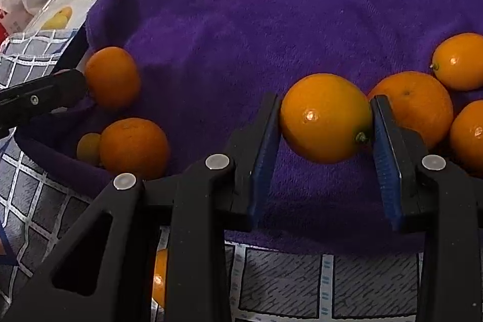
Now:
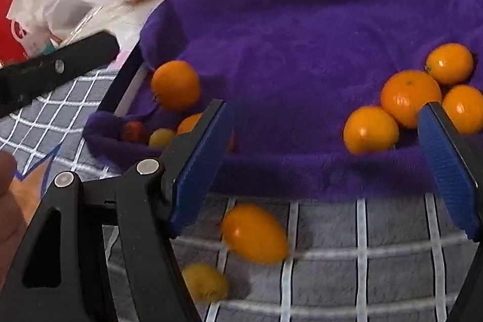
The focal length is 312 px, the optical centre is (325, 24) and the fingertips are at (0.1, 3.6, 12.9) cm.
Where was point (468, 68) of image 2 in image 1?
out of view
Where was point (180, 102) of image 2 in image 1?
[113, 99]
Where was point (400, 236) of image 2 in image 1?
[379, 306]
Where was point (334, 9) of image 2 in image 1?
out of view
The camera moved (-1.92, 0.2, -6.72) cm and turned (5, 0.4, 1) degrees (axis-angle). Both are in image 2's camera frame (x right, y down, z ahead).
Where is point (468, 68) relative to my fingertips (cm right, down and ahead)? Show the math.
In image 1: out of view, so can't triangulate
Depth by eye ≈ 21.1 cm
Right of the camera ≈ 10.5 cm
Down from the camera ≈ 3.2 cm
From the fingertips = (right, down, depth) - fingertips = (10.5, 3.2, 21.1) - (0.1, 3.6, 12.9) = (10.4, -0.4, 8.2) cm
Would closing now pinch that exact spot? no
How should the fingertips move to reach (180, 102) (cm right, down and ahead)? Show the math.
In image 1: (113, 99)
Lens distortion: too large to triangulate
Depth by eye ≈ 22.2 cm
Right of the camera ≈ -11.4 cm
Down from the camera ≈ 6.2 cm
From the fingertips = (right, down, depth) - fingertips = (-11.4, 6.2, 22.2) - (0.1, 3.6, 12.9) = (-11.5, 2.6, 9.3) cm
Would closing now pinch that exact spot? no
